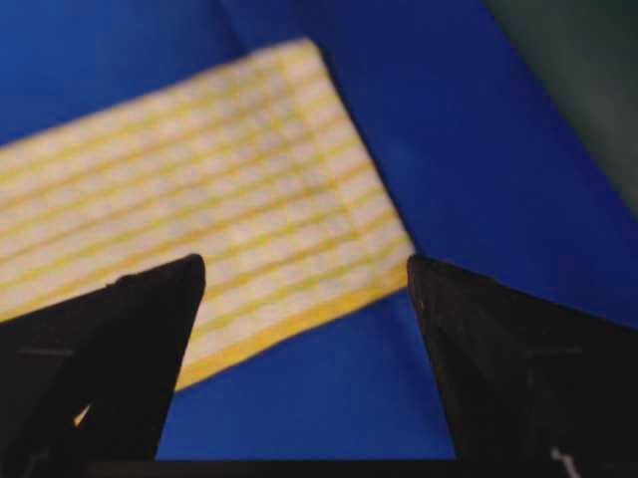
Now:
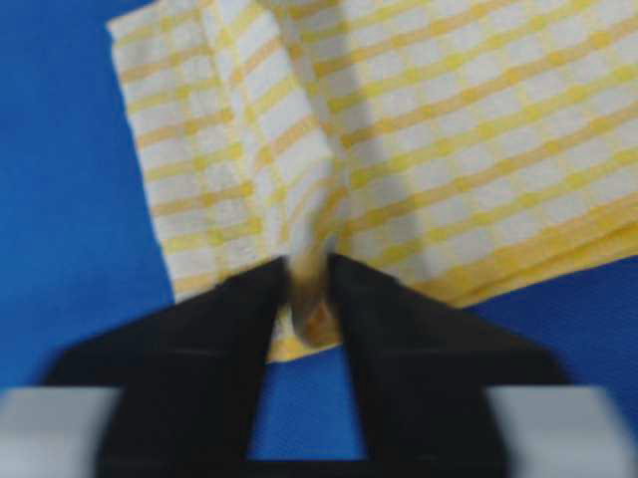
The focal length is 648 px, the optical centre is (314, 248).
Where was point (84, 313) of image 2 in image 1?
out of view
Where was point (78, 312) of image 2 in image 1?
out of view
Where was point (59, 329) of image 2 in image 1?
out of view
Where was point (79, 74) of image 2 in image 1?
out of view
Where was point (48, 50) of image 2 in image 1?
out of view
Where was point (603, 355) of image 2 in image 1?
out of view
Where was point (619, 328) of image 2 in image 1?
out of view
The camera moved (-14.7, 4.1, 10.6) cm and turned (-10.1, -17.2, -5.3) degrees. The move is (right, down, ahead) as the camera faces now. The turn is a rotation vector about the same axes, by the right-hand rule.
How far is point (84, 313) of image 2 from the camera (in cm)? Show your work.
Match in image 1: out of view, so can't triangulate
Depth by eye: about 22.8 cm
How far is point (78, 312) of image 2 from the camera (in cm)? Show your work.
Match in image 1: out of view, so can't triangulate
Depth by eye: about 22.9 cm
